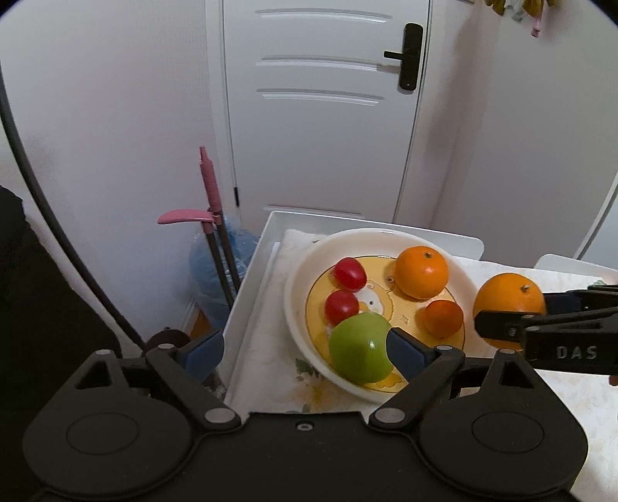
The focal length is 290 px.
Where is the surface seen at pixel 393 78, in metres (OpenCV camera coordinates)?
(0.324, -0.695, 0.862)

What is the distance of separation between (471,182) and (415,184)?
319mm

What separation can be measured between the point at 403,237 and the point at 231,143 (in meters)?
1.059

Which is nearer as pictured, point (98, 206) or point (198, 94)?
point (98, 206)

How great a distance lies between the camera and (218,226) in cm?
48.4

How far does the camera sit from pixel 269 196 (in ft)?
4.332

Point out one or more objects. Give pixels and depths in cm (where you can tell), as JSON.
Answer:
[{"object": "white plate", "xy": [291, 297], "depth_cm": 24.4}, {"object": "white door", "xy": [321, 116], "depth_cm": 101.7}, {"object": "green apple", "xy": [359, 348], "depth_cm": 19.3}, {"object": "small mandarin", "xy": [444, 317], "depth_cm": 23.3}, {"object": "blue bag", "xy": [209, 267]}, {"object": "pink-handled mop", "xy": [209, 185], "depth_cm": 41.6}]

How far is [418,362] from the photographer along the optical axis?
10.4 cm

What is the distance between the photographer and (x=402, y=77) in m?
0.839

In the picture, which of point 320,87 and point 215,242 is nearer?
point 215,242

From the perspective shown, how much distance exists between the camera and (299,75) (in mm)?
909

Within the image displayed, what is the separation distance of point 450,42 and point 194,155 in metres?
1.058

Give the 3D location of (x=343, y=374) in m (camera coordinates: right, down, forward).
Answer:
(0.028, 0.078, 0.200)

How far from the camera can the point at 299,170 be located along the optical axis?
1.203m

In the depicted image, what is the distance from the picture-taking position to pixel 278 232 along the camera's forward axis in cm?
33.4

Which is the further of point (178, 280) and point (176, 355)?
point (178, 280)

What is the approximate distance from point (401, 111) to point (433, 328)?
998 millimetres

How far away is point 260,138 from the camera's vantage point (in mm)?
1112
